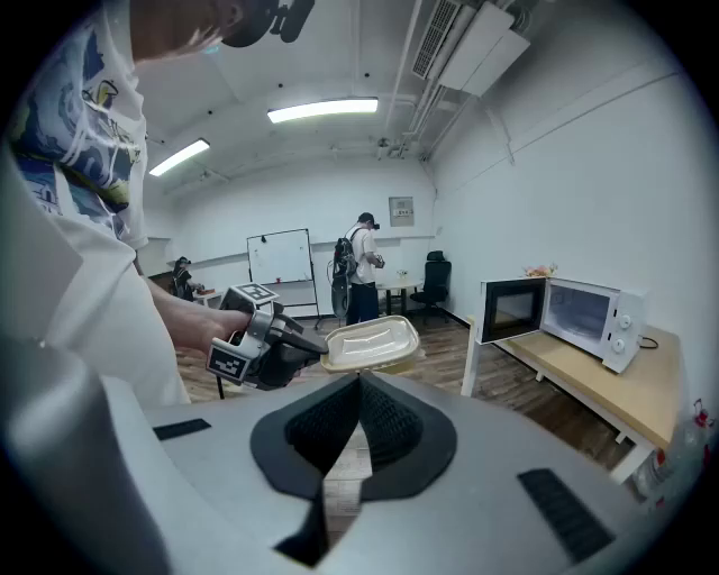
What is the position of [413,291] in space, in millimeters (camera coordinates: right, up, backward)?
(928, -82, -2889)

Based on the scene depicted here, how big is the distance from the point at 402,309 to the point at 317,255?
1.62m

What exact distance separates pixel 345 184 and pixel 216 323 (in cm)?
304.3

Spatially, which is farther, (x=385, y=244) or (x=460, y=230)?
(x=385, y=244)

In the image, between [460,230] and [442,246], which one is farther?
[442,246]

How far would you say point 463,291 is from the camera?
227.6cm

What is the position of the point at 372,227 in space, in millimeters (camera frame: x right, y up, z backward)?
(136, 684, -1899)

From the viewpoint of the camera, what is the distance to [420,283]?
2.31 metres

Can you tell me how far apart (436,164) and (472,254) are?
1740mm

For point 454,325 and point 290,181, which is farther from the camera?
point 290,181

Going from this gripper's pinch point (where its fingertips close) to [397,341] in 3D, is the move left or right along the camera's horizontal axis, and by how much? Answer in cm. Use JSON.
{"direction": "right", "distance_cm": 7.8}

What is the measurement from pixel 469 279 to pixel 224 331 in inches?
101.42

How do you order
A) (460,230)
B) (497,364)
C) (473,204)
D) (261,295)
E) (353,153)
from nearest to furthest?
(261,295) < (497,364) < (473,204) < (460,230) < (353,153)

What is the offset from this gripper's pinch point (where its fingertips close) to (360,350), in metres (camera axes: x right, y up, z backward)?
(0.006, -0.067, -0.199)

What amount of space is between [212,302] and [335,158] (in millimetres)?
3258

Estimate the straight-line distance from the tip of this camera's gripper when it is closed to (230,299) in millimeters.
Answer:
251

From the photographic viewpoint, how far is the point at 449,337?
194.5 cm

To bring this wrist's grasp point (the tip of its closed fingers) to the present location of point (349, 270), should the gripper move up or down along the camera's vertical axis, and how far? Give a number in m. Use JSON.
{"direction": "up", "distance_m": 0.227}

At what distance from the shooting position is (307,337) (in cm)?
27.5

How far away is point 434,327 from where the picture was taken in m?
2.28

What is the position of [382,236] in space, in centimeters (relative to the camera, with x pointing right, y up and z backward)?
(37.2, 85.7, -281.9)

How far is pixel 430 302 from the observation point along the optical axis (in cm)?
260.2

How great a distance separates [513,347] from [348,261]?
5.013 feet

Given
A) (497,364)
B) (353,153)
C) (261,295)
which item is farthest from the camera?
(353,153)

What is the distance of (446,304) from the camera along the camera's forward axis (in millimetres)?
2779

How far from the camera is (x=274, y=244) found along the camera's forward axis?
8.635ft

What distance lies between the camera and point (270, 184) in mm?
2574
